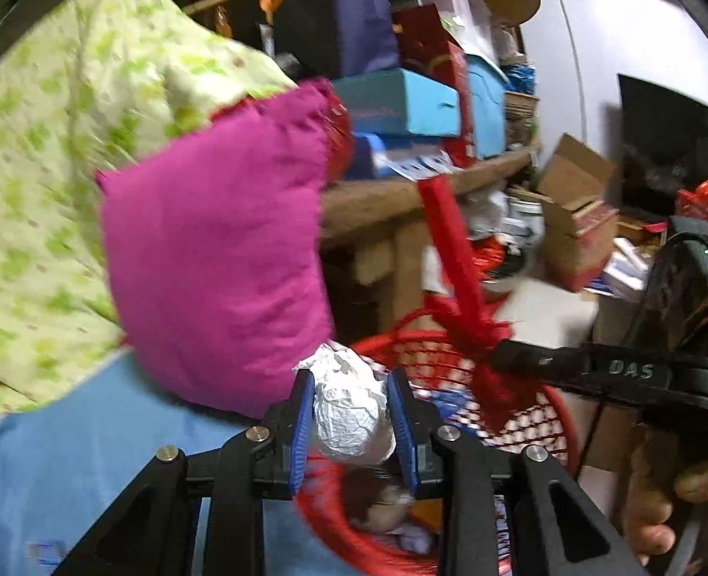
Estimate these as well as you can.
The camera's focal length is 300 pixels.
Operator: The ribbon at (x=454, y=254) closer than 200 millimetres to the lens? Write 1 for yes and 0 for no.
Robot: 1
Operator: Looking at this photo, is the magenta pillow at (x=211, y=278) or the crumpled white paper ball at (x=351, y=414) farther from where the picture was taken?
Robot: magenta pillow
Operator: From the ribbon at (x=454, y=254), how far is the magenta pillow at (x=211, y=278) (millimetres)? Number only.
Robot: 202
